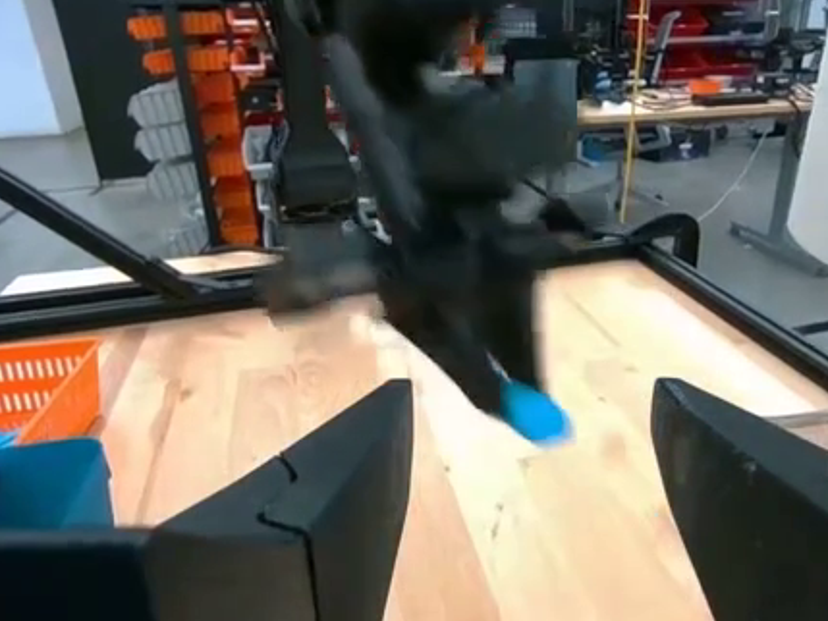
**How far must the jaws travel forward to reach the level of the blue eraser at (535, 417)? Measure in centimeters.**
~16.1 cm

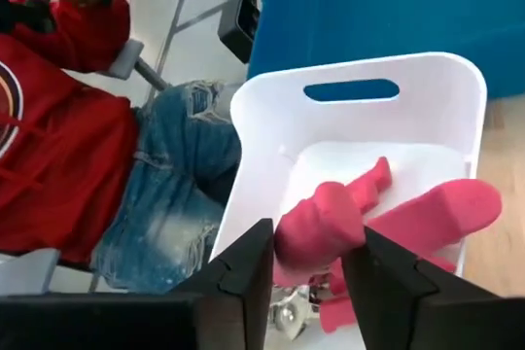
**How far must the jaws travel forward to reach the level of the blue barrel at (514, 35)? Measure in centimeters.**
~5.4 cm

